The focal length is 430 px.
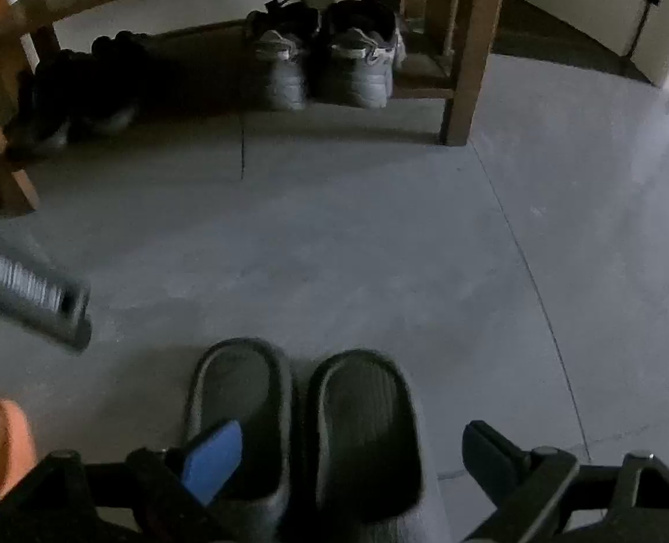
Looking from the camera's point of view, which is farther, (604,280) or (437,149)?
(437,149)

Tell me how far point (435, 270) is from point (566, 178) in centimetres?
31.5

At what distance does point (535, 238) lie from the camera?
54.4 centimetres

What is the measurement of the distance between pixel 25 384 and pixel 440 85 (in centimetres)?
68.0

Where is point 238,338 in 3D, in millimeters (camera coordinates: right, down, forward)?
(-101, 68, 440)

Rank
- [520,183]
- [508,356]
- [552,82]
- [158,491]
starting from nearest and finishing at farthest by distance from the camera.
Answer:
1. [158,491]
2. [508,356]
3. [520,183]
4. [552,82]

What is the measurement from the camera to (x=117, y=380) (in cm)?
44.3

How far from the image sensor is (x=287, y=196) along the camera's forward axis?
23.45 inches

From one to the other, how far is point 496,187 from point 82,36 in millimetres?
842

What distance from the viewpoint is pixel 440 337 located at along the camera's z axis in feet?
1.514

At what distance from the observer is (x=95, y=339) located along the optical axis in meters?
0.475

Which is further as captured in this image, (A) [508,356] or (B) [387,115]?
(B) [387,115]

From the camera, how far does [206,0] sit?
71.4 centimetres

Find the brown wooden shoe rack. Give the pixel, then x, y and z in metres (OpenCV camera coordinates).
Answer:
(463, 35), at (0.161, -0.315, 0.490)

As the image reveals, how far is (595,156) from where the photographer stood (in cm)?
66.2

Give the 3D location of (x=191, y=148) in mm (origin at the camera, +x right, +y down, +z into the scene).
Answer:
(-236, -208, 674)

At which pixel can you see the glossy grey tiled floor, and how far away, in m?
(477,255), 0.526 m

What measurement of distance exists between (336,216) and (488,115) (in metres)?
0.374

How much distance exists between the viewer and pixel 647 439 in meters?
0.374
